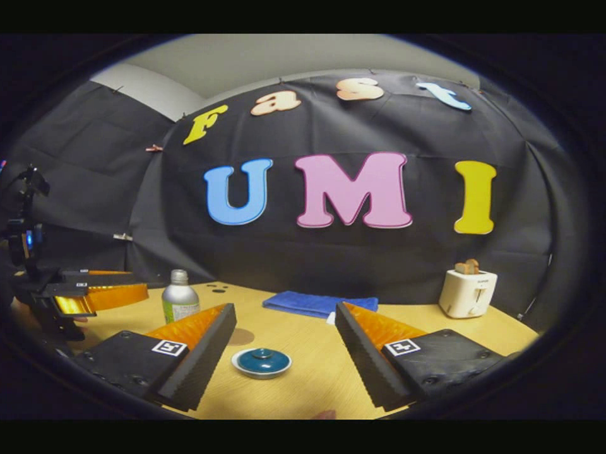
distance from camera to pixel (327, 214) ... 58 centimeters
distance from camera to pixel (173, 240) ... 72 centimeters
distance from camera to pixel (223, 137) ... 70 centimeters
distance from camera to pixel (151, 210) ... 63 centimeters
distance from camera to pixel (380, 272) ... 54 centimeters
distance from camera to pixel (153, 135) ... 56 centimeters
